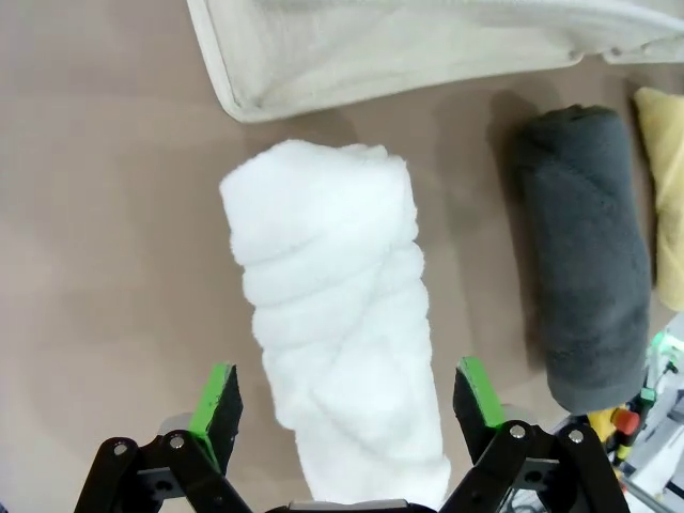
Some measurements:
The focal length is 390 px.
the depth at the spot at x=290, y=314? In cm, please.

15.0 cm

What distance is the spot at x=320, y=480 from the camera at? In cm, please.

17.0 cm

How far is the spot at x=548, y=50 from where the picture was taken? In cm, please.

22.1 cm

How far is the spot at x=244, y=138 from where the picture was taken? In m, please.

0.195 m

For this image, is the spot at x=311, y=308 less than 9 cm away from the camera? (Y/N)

N

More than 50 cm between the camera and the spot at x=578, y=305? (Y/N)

N

